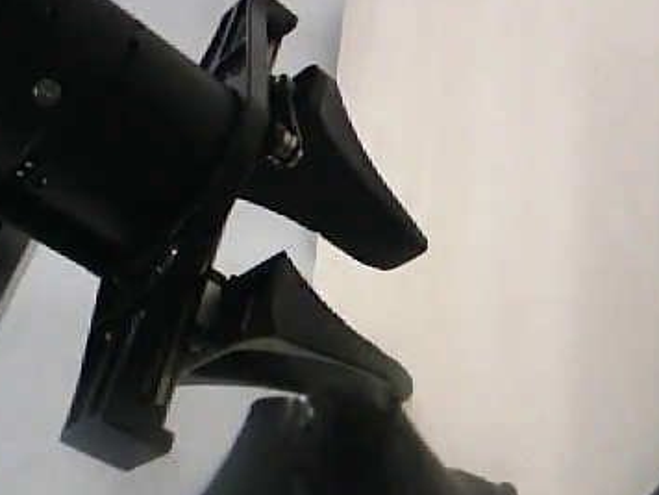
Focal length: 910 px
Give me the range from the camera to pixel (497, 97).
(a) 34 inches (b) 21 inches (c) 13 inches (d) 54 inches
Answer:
(b) 21 inches
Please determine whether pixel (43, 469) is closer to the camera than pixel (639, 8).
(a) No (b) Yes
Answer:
(a) No
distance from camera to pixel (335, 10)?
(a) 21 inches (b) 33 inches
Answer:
(b) 33 inches
